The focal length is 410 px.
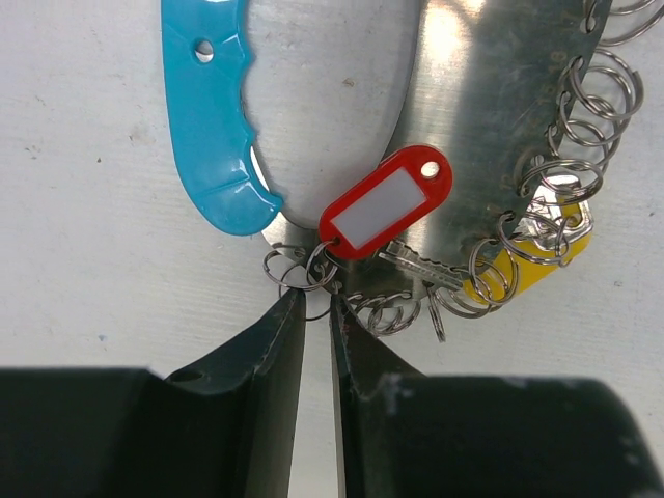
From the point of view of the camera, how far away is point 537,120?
0.122m

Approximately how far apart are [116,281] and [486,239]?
146 millimetres

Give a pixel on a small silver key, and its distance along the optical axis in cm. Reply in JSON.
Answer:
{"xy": [420, 268], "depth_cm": 14.4}

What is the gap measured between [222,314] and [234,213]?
0.051 metres

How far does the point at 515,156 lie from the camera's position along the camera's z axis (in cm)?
12.7

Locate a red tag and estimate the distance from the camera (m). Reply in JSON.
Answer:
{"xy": [386, 202], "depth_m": 0.128}

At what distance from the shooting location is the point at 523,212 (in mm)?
132

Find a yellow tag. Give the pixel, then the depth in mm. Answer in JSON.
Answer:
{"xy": [508, 272], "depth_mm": 147}

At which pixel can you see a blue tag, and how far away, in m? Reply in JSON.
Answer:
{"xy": [213, 125], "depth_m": 0.131}

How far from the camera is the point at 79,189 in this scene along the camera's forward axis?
15.0 centimetres

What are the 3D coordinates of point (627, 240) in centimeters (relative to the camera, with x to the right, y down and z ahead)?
(10.8, -0.5, 14.7)

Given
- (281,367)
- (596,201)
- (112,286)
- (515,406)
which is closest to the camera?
(515,406)

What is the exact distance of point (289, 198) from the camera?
0.482 ft

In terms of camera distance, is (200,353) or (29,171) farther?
(200,353)

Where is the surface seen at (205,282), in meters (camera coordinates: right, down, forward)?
(-0.051, 0.012, 0.167)

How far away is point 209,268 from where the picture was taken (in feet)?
0.537

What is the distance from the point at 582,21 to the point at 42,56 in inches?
6.36

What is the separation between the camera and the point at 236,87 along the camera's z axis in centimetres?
12.6

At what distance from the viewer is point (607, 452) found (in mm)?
30

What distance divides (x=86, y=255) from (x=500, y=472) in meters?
0.175

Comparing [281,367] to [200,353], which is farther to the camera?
[200,353]

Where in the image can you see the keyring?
[581,115]
